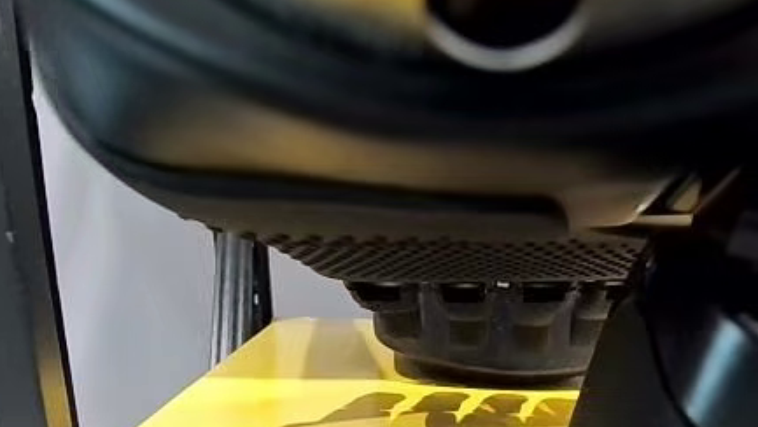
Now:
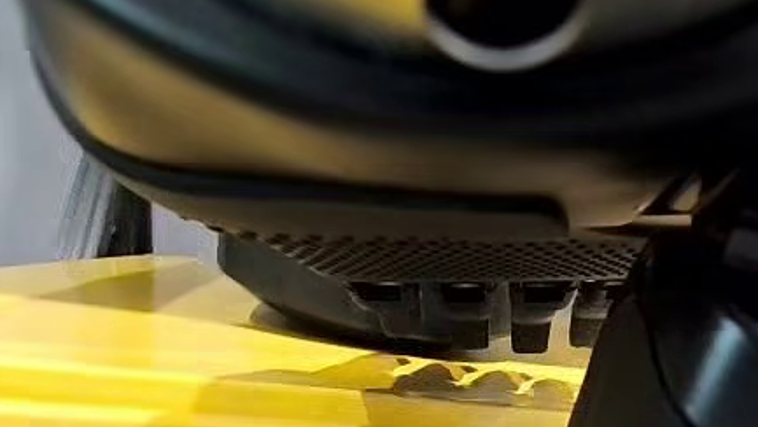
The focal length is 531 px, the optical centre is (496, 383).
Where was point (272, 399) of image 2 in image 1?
hidden
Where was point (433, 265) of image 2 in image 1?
on the gripper
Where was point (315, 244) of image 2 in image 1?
on the gripper
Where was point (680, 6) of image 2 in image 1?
on the gripper
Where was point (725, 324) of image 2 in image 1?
on the gripper
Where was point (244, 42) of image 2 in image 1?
on the gripper
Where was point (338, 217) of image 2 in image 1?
on the gripper
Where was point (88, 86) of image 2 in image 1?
on the gripper
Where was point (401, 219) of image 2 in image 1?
on the gripper
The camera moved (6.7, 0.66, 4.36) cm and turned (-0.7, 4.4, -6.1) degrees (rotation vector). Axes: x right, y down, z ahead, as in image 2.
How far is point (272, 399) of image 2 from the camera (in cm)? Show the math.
Match in image 1: hidden, so can't triangulate
Depth ≈ 10.6 cm
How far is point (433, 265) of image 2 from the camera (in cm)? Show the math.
Match in image 1: it moves with the camera, so can't triangulate
Depth ≈ 8.5 cm
